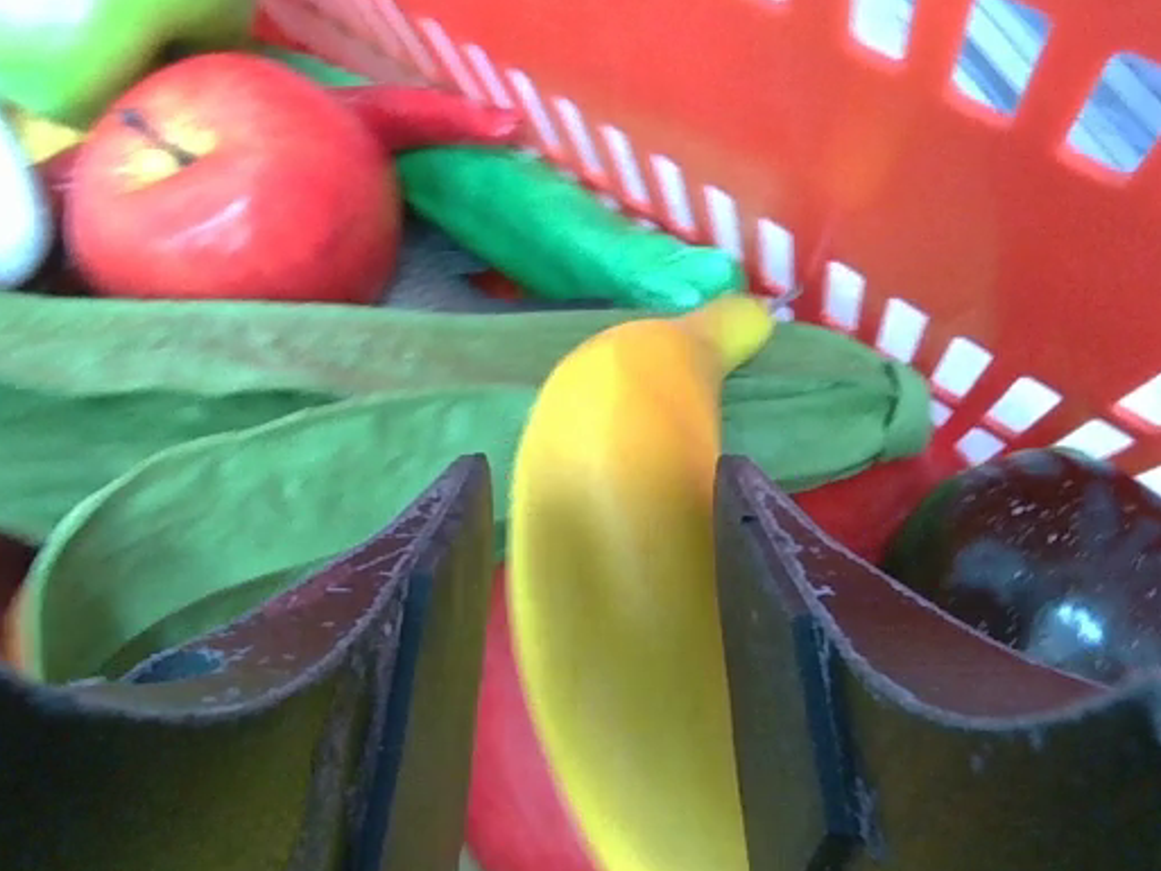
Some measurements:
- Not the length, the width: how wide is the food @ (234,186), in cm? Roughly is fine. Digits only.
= 8
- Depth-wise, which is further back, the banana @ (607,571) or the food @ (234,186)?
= food
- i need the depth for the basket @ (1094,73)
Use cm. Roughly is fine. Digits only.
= 11
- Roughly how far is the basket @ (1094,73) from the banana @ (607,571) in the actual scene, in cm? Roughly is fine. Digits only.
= 9
